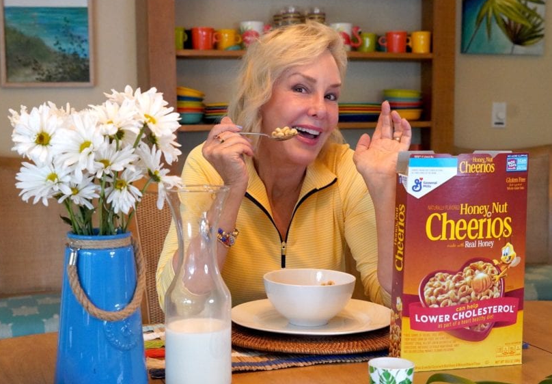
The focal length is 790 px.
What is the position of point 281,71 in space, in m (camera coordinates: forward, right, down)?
(1.96, 0.01, -0.30)

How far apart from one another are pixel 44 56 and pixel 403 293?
2500 mm

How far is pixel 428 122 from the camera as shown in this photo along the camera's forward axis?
361 cm

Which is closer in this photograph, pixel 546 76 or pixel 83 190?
pixel 83 190

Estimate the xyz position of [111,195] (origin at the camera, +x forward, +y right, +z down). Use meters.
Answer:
(1.06, -0.22, 0.01)

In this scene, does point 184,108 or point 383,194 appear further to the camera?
point 184,108

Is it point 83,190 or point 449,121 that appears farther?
point 449,121

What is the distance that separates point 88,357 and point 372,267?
0.89 metres

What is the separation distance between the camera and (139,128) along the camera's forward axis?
1059 mm

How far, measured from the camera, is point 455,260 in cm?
123

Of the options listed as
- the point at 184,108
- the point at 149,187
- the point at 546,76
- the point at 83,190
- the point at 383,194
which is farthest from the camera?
the point at 546,76

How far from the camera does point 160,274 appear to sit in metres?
1.64

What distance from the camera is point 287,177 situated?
2.02 metres

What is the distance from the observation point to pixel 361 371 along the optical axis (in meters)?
1.22

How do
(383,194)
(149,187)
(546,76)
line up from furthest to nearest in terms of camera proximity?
1. (546,76)
2. (149,187)
3. (383,194)

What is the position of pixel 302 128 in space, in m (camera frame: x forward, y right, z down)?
(1.94, 0.07, -0.15)

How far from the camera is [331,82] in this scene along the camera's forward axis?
1.98 meters

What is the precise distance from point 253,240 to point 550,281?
1.85 m

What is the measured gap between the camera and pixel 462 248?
123 cm

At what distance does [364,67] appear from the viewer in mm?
3706

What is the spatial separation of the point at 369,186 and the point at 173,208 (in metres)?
0.61

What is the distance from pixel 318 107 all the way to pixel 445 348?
84cm

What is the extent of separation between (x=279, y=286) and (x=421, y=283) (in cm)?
26
